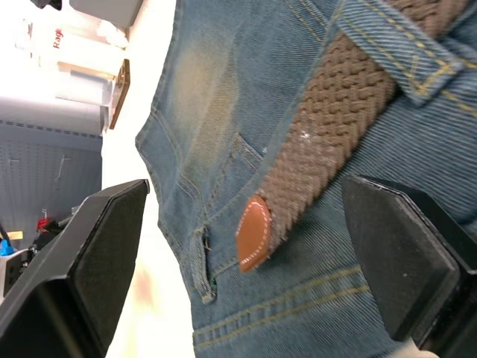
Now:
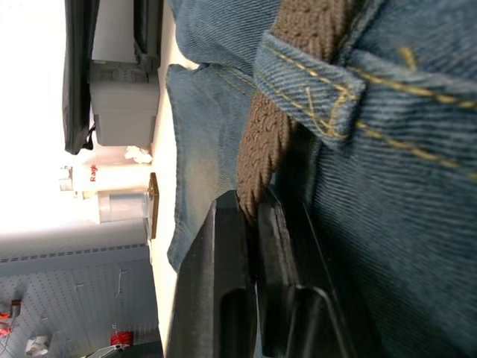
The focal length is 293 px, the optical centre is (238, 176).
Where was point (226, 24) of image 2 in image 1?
out of view
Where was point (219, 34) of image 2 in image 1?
out of view
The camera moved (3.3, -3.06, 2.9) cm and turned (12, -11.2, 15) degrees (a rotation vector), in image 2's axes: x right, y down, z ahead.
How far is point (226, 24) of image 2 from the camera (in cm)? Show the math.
Same point in image 1: out of view, so can't triangulate
Depth ≈ 10.8 cm
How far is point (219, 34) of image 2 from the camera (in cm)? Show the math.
Same point in image 1: out of view, so can't triangulate
Depth ≈ 11.4 cm
